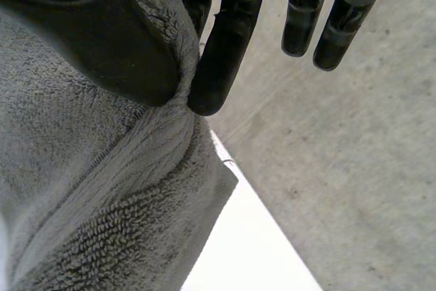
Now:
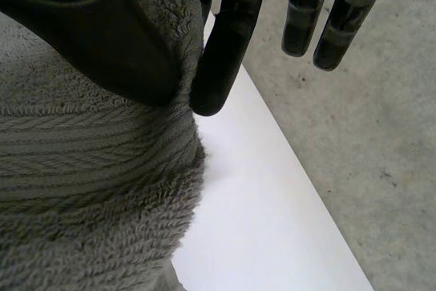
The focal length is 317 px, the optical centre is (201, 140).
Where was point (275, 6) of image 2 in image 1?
[266, 137]
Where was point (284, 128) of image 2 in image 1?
[285, 232]
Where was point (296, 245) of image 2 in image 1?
out of view
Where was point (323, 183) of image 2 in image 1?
[323, 277]
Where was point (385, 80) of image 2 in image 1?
[356, 191]
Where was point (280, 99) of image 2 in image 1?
[280, 208]
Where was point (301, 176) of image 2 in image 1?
[302, 274]
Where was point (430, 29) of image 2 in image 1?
[381, 152]
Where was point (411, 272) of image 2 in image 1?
out of view
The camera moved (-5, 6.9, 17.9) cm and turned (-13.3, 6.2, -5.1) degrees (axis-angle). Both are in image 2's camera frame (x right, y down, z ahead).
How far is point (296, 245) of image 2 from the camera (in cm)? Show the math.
Same point in image 1: out of view, so can't triangulate
Estimated depth ≈ 33.3 cm
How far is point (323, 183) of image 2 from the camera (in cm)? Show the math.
Same point in image 1: (323, 277)
Lens distortion: small
Without the rotation = (323, 277) rotated by (13.3, -6.2, 5.1) degrees = (270, 201)
Disparity in x = 270 - 323 = -53 px
Pixels from centre = 270 - 201 = 69 px
Depth = (focal length · move right - pixels from centre · move ahead) / disparity = (317 · (-5) - 69 · 17.9) / (-53) = (-1585 - 1235.1) / (-53) = -2820.1 / (-53) = 53.2 cm
